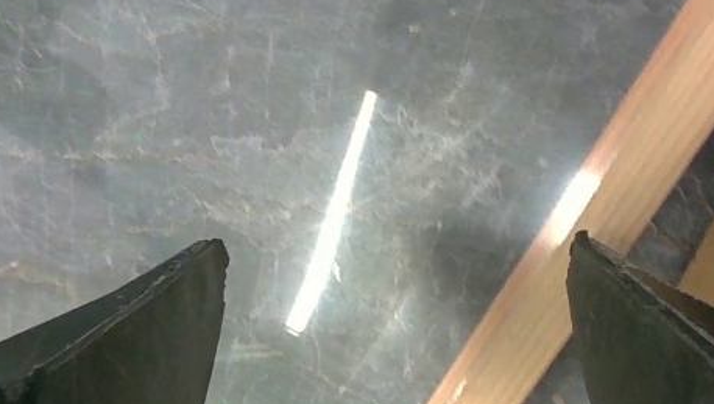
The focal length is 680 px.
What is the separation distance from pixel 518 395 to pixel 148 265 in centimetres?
13.2

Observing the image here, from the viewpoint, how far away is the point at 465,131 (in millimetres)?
182

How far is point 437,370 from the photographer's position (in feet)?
0.626

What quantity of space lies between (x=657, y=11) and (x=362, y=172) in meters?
0.090

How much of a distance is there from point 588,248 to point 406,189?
0.069 m

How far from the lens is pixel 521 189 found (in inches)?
6.92

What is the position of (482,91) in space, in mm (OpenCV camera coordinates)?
(34, -30, 179)

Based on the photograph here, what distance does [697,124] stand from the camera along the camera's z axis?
0.488 feet

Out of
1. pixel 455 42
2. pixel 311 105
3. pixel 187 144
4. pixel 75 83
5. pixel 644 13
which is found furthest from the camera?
pixel 75 83

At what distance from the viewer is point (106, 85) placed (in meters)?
0.240

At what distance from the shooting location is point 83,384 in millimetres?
86

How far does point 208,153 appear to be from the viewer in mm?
222

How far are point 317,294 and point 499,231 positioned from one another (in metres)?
0.061

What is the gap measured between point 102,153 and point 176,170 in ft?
0.112

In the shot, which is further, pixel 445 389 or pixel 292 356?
pixel 292 356

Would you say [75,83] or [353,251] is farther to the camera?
[75,83]

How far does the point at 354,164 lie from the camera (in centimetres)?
19.8

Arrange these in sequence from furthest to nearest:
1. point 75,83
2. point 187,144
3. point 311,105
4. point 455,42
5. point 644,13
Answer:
1. point 75,83
2. point 187,144
3. point 311,105
4. point 455,42
5. point 644,13

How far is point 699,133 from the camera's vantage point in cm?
15.0

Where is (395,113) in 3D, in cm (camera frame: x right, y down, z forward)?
(1.1, -2.5, 19.1)

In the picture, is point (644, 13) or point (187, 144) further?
point (187, 144)

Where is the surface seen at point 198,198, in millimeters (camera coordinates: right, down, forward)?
(-51, -1, 225)

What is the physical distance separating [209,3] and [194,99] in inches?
1.22
